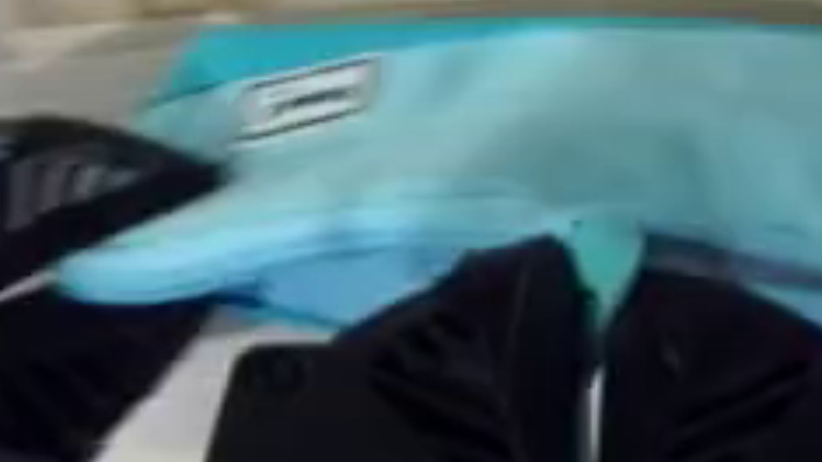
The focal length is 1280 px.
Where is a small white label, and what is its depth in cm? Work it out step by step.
Position in the image: (302, 99)
Endpoints: (243, 112), (377, 83)
Apparent size = sqrt((377 - 243)^2 + (112 - 83)^2) = 137 px
True size: about 3.3 cm
Distance = focal length * true size / apparent size = 1280 * 3.3 / 137 = 30.8 cm
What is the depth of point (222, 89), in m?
0.31
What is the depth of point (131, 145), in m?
0.27
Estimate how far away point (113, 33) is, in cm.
34.9
